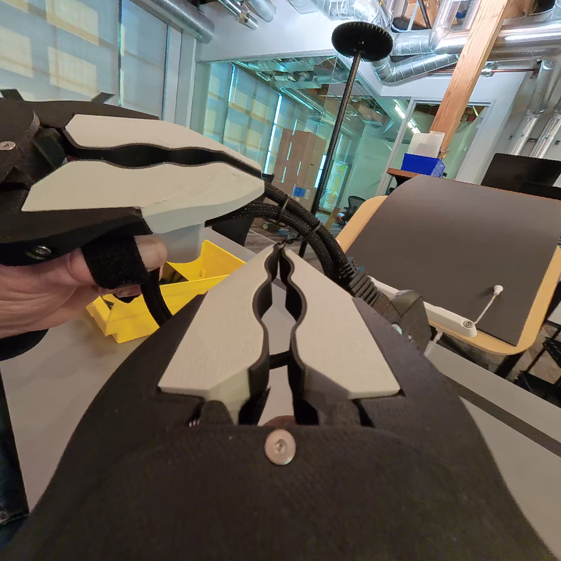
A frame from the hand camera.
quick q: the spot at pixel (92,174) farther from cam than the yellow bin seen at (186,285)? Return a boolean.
false
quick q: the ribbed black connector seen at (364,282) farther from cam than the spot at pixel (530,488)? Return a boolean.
false
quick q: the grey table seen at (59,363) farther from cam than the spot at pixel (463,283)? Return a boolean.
false
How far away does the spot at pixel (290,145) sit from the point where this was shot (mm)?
3906
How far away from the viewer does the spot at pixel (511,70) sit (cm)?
287.5
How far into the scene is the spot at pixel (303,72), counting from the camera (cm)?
450.0
